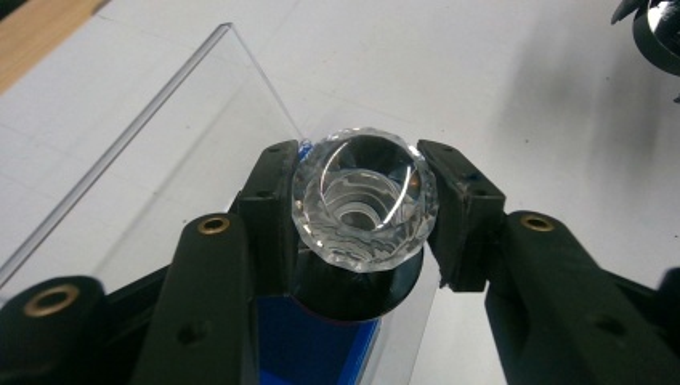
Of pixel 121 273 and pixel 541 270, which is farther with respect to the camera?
pixel 121 273

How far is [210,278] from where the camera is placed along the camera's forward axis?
0.063 m

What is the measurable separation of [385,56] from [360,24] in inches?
1.70

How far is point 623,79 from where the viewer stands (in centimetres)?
26.9

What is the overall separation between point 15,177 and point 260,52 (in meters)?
0.190

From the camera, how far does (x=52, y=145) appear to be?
9.43 inches

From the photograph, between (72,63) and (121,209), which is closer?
(121,209)

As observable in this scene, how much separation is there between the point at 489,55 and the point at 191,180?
0.814ft

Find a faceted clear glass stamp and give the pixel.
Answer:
(364,199)

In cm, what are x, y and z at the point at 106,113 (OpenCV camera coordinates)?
(-17.1, -5.8, 25.3)

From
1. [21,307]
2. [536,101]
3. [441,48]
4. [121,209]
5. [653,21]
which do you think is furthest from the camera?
[441,48]

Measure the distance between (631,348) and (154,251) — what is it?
21.9cm

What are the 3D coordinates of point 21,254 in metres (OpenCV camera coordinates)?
(-0.109, 0.021, 0.118)

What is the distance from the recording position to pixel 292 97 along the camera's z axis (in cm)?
26.0

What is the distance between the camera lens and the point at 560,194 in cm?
22.5

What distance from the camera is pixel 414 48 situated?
28.4cm

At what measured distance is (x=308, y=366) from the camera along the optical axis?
0.547ft

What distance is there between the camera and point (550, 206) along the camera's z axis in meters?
0.222
